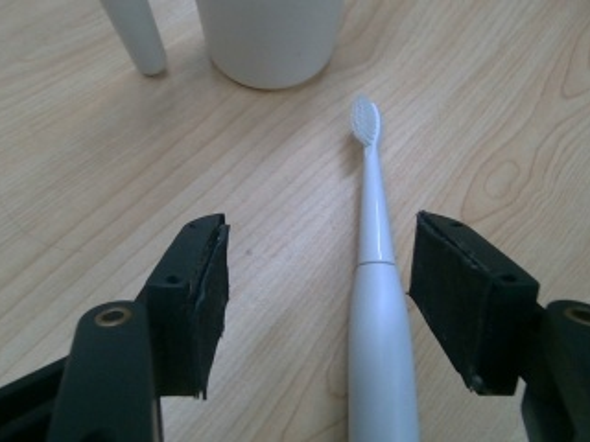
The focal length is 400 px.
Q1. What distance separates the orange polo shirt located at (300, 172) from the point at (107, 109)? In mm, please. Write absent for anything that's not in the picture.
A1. absent

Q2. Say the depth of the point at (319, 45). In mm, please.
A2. 192

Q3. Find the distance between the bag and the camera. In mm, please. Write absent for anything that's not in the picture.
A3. absent

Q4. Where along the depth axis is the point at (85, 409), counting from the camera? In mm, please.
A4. 49

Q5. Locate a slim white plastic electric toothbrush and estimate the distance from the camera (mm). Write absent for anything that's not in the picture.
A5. (377, 277), 158 millimeters

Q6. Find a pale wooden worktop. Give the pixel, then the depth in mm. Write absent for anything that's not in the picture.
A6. (26, 185), 186 millimeters

